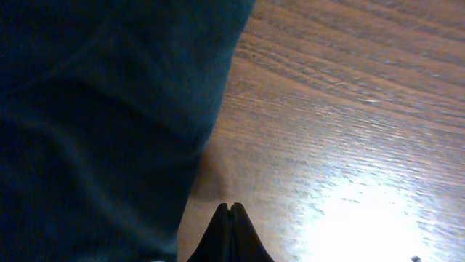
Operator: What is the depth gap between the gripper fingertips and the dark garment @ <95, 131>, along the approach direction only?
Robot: 1.1 cm
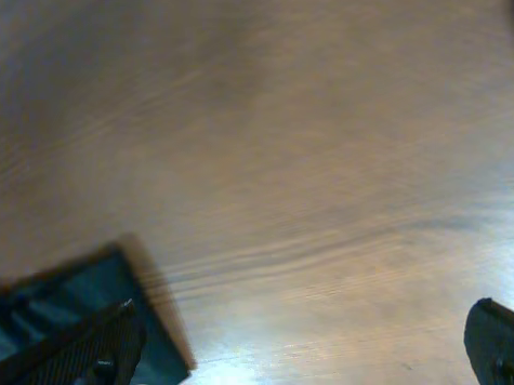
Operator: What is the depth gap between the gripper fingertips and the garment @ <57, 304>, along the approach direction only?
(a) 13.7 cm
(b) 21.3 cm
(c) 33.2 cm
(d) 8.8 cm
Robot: (b) 21.3 cm
